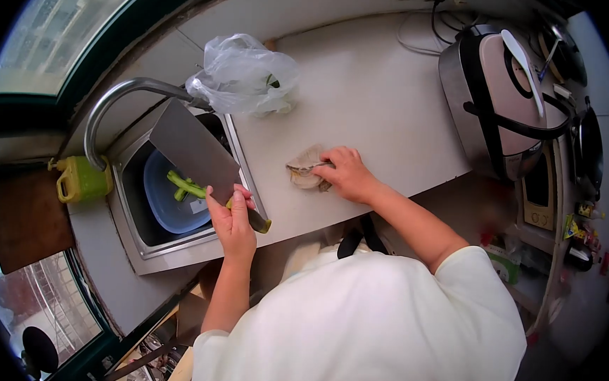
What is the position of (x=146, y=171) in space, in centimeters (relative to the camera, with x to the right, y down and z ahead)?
(-57.4, -6.8, 63.1)

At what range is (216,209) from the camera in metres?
0.279

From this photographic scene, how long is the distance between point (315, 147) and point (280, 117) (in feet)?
0.381

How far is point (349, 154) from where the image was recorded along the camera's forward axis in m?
0.429

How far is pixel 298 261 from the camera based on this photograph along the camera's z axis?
475 mm

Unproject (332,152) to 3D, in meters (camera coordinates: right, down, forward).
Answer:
(0.058, -0.077, 0.439)

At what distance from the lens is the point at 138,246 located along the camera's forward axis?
0.572 meters

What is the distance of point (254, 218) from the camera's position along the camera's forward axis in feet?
1.211

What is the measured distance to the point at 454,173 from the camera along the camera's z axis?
1.497ft

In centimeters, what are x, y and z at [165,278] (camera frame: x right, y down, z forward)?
(-59.7, 37.8, 73.4)

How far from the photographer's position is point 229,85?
37.5 cm

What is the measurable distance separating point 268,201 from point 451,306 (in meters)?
0.435

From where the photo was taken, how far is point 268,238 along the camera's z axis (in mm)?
529

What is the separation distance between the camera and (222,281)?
308mm
